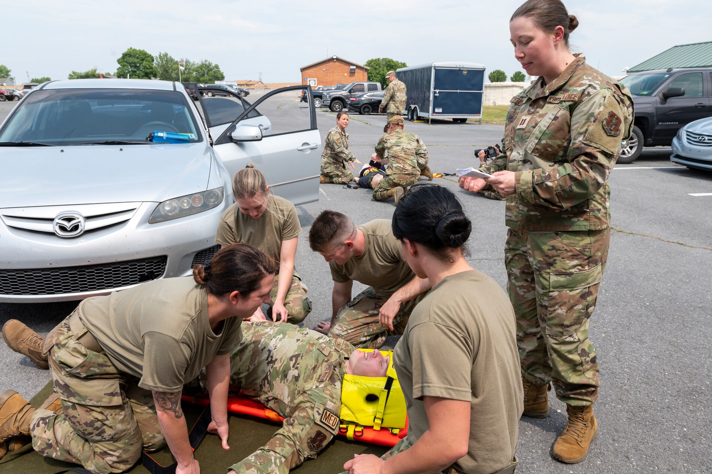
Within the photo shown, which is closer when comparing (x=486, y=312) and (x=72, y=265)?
(x=486, y=312)

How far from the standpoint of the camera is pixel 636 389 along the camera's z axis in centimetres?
310

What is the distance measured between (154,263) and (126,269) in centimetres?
19

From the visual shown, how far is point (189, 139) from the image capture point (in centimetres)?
466

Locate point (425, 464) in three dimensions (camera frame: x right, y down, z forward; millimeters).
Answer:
(218, 712, 1530)

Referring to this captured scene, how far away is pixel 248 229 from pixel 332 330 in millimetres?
997

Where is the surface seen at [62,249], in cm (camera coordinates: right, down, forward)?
(-192, 8, 323)

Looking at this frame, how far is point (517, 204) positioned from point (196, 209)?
2.37 metres

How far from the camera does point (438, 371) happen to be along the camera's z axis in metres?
1.43

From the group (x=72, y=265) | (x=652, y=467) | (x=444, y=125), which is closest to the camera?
(x=652, y=467)

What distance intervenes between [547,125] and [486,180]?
38 cm

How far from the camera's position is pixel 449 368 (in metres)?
1.42

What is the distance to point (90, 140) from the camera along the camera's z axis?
4404 mm

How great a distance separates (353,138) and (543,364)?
44.9 feet

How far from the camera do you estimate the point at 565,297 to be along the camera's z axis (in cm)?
238

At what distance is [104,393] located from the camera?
232 cm

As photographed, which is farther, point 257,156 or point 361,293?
point 257,156

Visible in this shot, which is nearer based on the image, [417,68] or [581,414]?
[581,414]

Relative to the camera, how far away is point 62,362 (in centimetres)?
228

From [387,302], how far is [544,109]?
4.78 feet

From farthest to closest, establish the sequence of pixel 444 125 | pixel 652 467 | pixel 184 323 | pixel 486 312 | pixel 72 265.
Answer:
pixel 444 125, pixel 72 265, pixel 652 467, pixel 184 323, pixel 486 312

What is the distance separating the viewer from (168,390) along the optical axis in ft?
6.82

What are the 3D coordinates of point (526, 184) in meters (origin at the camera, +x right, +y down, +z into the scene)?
(0.80, -0.25, 2.31)
